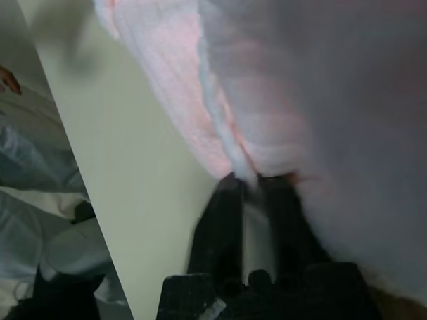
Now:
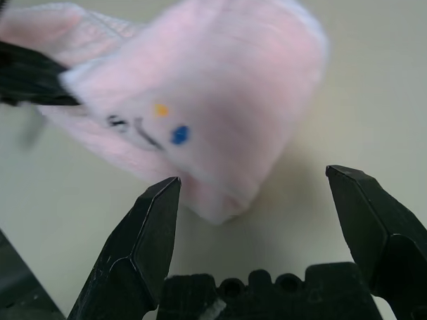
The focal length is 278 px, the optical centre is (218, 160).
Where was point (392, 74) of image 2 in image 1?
out of view
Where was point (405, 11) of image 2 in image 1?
out of view
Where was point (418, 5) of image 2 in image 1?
out of view
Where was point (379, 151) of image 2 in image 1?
out of view
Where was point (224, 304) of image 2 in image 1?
on the gripper
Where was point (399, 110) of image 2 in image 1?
out of view
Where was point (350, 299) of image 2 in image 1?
on the gripper
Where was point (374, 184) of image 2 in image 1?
on the gripper
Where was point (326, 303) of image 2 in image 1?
on the gripper
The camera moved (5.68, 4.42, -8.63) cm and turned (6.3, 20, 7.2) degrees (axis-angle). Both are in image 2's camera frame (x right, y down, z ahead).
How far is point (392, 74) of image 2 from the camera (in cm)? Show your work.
Same point in image 1: out of view, so can't triangulate
Depth ≈ 18.7 cm
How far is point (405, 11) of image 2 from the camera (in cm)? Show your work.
Same point in image 1: out of view, so can't triangulate
Depth ≈ 20.3 cm
